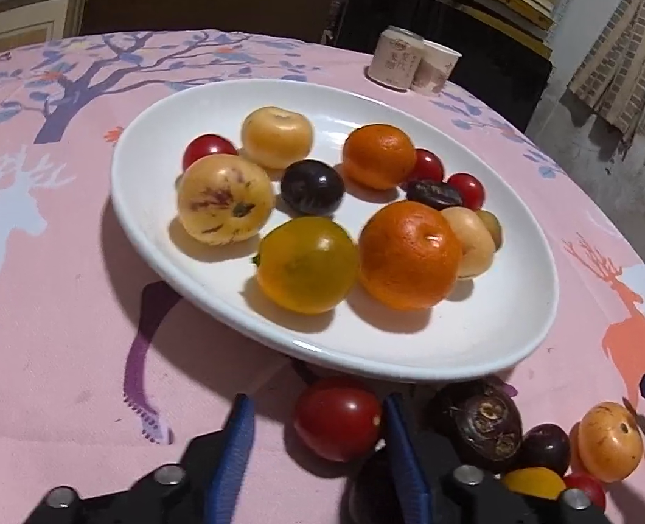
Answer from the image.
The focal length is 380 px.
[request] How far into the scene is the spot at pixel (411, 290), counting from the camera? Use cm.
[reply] 14.8
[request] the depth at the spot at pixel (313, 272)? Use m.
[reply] 0.132
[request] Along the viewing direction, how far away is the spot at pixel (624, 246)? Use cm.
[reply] 36.3
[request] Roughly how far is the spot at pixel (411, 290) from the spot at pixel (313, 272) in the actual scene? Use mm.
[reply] 43
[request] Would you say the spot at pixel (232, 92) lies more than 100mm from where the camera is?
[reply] yes
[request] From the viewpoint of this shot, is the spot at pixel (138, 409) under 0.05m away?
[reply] no
